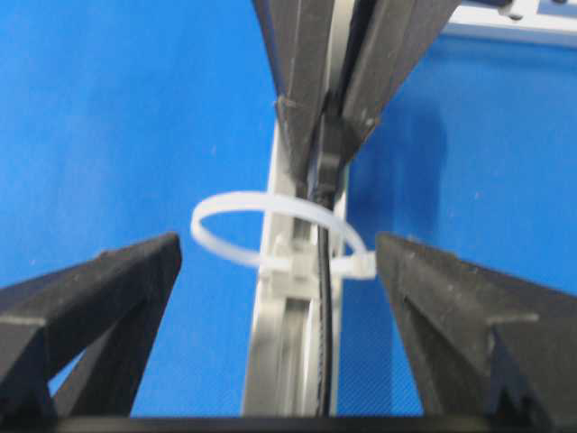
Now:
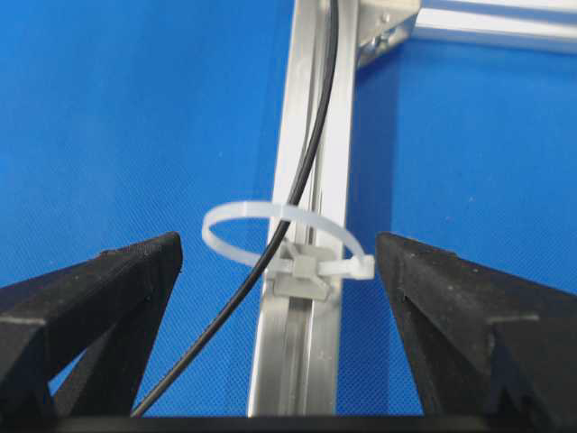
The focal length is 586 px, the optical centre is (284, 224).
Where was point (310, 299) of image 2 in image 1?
[308, 299]
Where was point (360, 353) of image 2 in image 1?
[361, 354]
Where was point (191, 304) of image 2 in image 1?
[184, 306]
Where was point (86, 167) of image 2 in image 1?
[74, 165]
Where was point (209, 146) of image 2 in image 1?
[202, 142]
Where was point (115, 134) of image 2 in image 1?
[104, 131]
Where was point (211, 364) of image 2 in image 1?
[205, 369]
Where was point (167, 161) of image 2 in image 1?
[158, 158]
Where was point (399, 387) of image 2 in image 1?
[403, 390]
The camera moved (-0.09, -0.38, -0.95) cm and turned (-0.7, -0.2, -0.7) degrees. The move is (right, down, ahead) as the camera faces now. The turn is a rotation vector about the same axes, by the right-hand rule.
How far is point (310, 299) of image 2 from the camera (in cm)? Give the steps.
Match in image 1: (308, 299)
Lens distortion: small
Corrected for the turn = (308, 299) rotated by (0.7, 0.2, 0.7) degrees = (309, 292)
Shift in y = 292 − 299 = -7 px, too small to triangulate
Estimated depth ≈ 20.7 cm
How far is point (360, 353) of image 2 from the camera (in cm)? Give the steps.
Match in image 1: (361, 354)
Lens distortion: small
Corrected for the turn = (361, 354) rotated by (0.7, 0.2, 0.7) degrees = (361, 348)
Shift in y = 348 − 353 = -5 px, too small to triangulate
Estimated depth ≈ 22.4 cm
